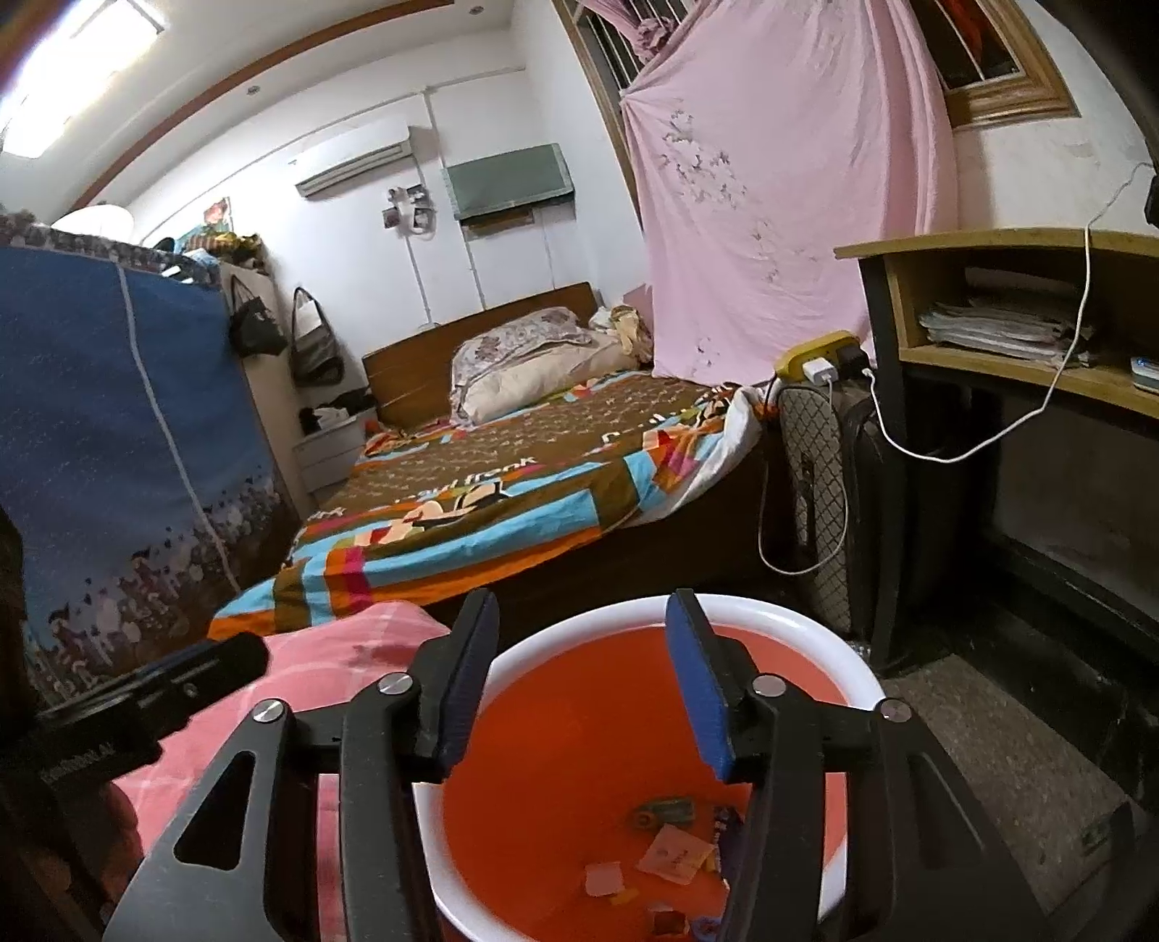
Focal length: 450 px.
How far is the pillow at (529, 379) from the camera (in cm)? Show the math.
True span ≈ 81.2 cm
Endpoints: (462, 403), (621, 347)
Apparent span = √((621 − 462)² + (403 − 347)²) = 169 px
Depth = focal length × true span ÷ apparent span = 450 × 81.2 ÷ 169 = 216.2 cm
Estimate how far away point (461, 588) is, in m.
0.68
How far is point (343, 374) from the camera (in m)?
2.42
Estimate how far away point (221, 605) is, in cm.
103.8
